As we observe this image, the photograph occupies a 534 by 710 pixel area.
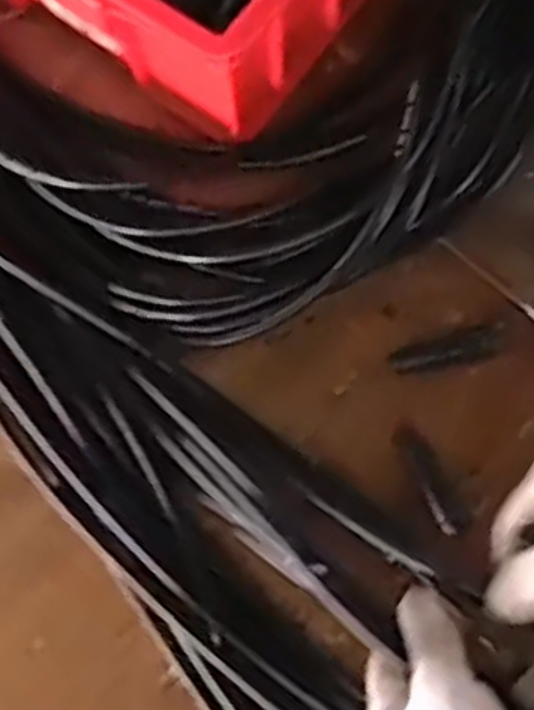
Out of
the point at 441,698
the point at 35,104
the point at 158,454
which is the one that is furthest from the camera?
the point at 35,104

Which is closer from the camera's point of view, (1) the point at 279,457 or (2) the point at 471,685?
(2) the point at 471,685

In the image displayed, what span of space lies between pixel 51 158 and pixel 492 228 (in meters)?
0.32

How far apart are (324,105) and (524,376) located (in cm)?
24.0

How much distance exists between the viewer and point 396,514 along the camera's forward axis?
649mm

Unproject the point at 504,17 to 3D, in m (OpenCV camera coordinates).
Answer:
(0.177, -0.252, 0.699)

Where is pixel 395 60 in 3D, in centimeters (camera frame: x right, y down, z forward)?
(9.4, -21.6, 69.4)

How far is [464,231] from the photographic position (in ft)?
2.19

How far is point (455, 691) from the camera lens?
47.9 cm

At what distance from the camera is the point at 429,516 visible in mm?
649

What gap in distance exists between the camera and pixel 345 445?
26.15 inches

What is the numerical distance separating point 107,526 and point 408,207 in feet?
0.95

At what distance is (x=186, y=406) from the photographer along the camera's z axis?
643 mm

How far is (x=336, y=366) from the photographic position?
671 mm

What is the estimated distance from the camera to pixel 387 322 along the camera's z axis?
0.67m

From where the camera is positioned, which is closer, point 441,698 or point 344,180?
point 441,698

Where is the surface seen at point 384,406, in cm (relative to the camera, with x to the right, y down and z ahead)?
(8.0, 3.4, 66.6)

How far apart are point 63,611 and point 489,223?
14.91 inches

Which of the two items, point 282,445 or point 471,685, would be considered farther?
point 282,445

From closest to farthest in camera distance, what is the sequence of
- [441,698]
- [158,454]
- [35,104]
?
[441,698], [158,454], [35,104]

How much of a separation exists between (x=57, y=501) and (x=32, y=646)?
0.09 metres

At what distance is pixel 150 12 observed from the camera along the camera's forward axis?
58.0 centimetres

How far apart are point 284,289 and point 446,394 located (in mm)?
132
